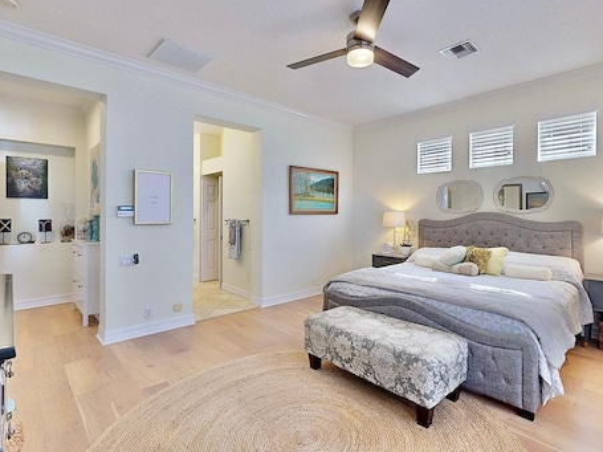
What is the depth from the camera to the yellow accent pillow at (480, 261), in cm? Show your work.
Edges: (480, 247), (480, 273)
Actual size parallel to the image plane ≈ 29.7 cm
Size in pixels = 273 − 247 = 26 px
Focal length ≈ 340 px
Depth = focal length × actual size ÷ size in pixels = 340 × 29.7 ÷ 26 = 388.4 cm
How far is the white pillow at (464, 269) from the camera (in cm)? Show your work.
Edges: (451, 267), (478, 269)
Actual size parallel to the image plane ≈ 29.4 cm
Size in pixels = √((478 − 451)² + (269 − 267)²) = 27 px
Depth = focal length × actual size ÷ size in pixels = 340 × 29.4 ÷ 27 = 370.2 cm
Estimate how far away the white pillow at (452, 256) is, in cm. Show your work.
Edges: (438, 261), (467, 250)
Actual size parallel to the image plane ≈ 34.9 cm
Size in pixels = √((467 − 438)² + (261 − 250)²) = 31 px
Depth = focal length × actual size ÷ size in pixels = 340 × 34.9 ÷ 31 = 382.8 cm
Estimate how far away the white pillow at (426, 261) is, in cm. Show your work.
Edges: (411, 257), (438, 260)
Actual size parallel to the image plane ≈ 33.3 cm
Size in pixels = √((438 − 411)² + (260 − 257)²) = 27 px
Depth = focal length × actual size ÷ size in pixels = 340 × 33.3 ÷ 27 = 419.3 cm
